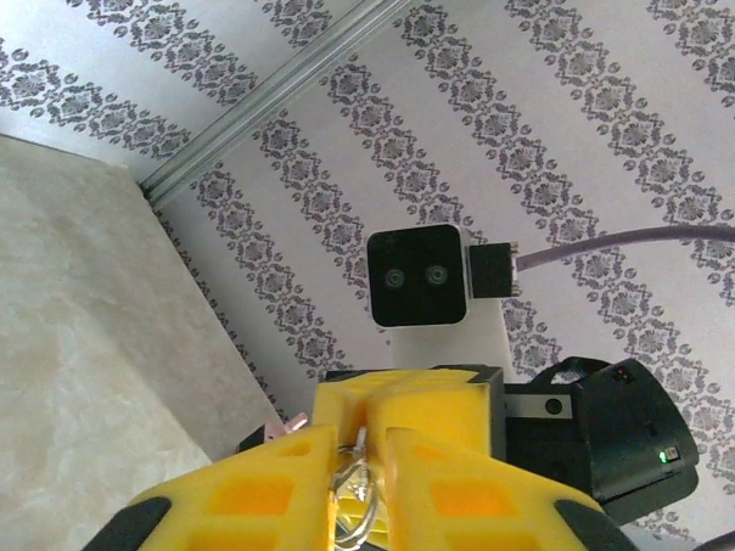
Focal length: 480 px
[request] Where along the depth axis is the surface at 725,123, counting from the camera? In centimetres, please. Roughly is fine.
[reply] The camera is 61 cm from the surface at 725,123.
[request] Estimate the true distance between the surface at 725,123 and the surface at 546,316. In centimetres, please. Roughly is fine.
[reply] About 33 cm apart.
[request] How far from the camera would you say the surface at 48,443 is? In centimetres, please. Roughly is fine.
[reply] Estimated at 36 cm.
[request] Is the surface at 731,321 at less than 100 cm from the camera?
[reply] Yes
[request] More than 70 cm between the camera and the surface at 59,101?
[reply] No
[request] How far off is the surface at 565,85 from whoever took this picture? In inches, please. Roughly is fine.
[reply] 25 in.
